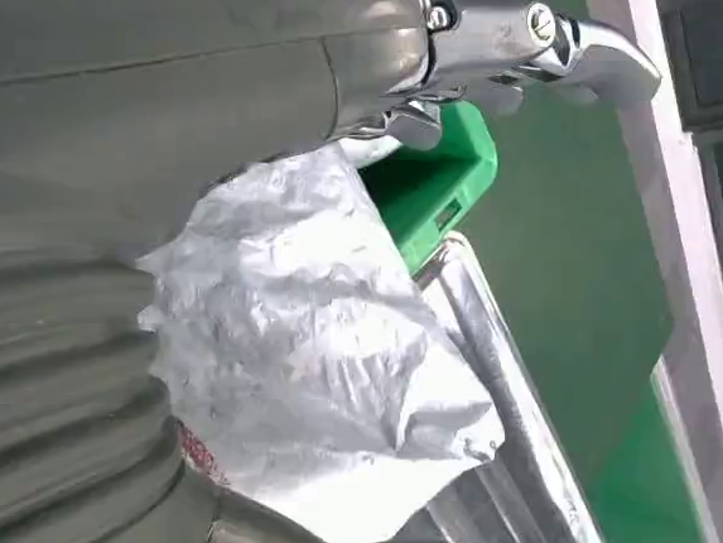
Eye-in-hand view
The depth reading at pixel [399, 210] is 269 mm.
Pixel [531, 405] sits 341 mm from the camera.
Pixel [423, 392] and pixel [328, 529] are 47 mm apart.
